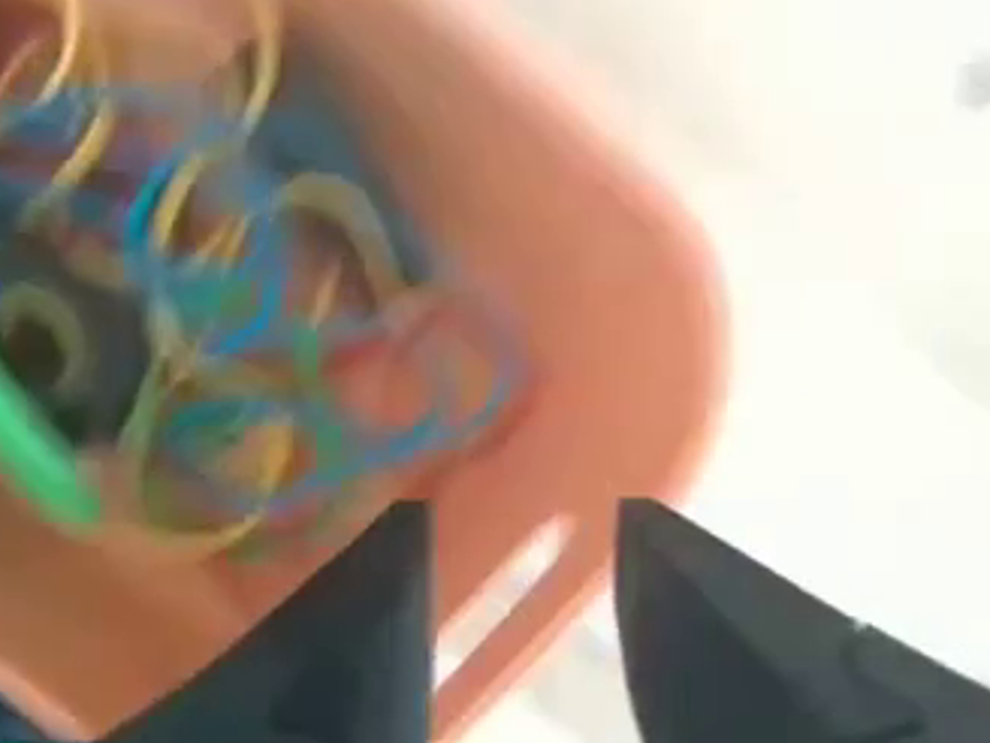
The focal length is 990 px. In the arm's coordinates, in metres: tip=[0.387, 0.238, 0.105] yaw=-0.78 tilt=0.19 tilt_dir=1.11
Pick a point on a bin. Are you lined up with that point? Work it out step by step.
Bin: at (623, 300)
Spot straight below the gripper: (487, 393)
Offset right in the picture ≈ 0.022 m
Offset up in the picture ≈ 0.023 m
Picture right, in the arm's axes = (cos(yaw), sin(yaw)) = (cos(-0.78), sin(-0.78)) = (0.711, -0.703)
Picture up, in the arm's axes = (-sin(yaw), cos(yaw)) = (0.703, 0.711)
Move = offset right · picture right + offset up · picture up = 0.022 · (0.711, -0.703) + 0.023 · (0.703, 0.711) = (0.032, 0.001) m
Target = tip + move = (0.387, 0.238) + (0.032, 0.001) = (0.419, 0.239) m
Length of the move = √(0.032² + 0.001²) = 0.032 m
Lined up (within 0.02 m)? 0.032 ≥ 0.02, so no
